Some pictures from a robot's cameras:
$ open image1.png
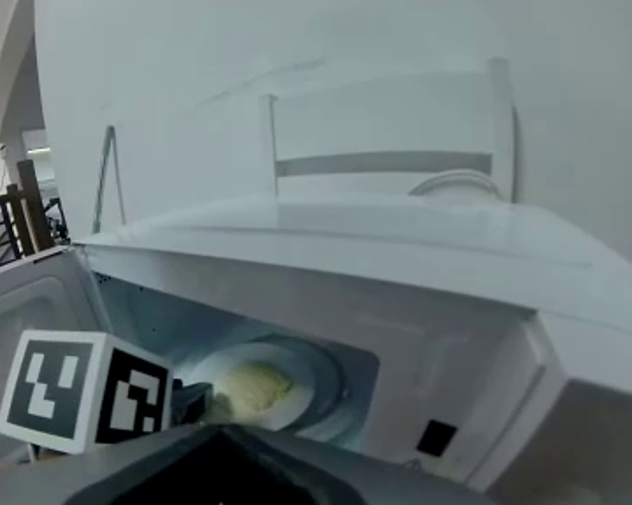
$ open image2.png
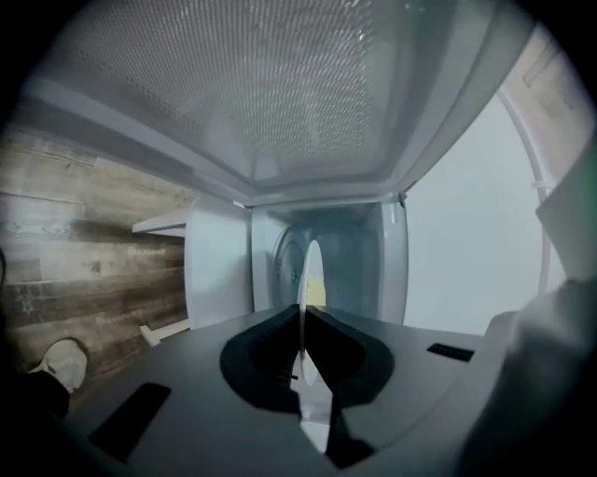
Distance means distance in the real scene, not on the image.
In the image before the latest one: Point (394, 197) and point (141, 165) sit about 637 mm from each other.
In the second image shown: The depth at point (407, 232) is 160 mm.
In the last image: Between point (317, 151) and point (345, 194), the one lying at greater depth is point (345, 194).
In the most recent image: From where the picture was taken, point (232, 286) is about 204 mm away.
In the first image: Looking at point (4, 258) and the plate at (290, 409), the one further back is point (4, 258).
